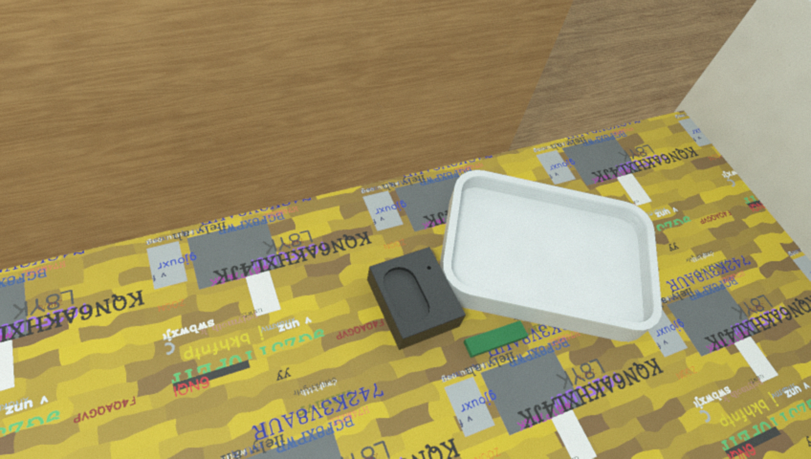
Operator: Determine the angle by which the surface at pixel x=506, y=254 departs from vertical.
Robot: 90°.
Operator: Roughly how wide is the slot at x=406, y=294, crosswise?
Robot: 0.037 m.
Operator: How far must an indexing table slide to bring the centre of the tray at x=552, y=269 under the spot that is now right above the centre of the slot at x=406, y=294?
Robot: 0.191 m.
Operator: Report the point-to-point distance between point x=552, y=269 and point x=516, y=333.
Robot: 0.100 m.
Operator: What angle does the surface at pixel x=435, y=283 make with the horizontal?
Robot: 0°.
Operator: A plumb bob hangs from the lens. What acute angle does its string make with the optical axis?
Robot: 34°.
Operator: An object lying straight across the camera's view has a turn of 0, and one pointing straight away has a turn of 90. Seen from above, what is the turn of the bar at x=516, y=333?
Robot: 22°.
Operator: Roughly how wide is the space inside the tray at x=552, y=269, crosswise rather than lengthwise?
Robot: 0.160 m.
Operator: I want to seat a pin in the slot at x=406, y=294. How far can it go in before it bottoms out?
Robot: 0.006 m.
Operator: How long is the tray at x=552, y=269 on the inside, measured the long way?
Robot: 0.235 m.
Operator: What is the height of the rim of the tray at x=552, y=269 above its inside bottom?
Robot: 0.025 m.
